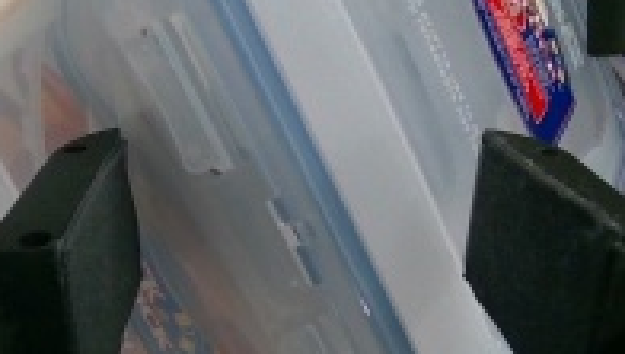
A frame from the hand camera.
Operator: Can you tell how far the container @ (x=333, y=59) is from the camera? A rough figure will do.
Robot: Looks like 0.10m.
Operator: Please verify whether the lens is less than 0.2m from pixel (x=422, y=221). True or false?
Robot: true
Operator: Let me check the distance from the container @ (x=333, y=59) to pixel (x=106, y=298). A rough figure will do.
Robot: Approximately 0.05m.
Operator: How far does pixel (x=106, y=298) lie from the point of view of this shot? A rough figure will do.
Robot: Around 0.08m.
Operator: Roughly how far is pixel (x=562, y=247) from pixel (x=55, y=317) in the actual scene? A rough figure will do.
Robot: Around 0.06m, point to point.
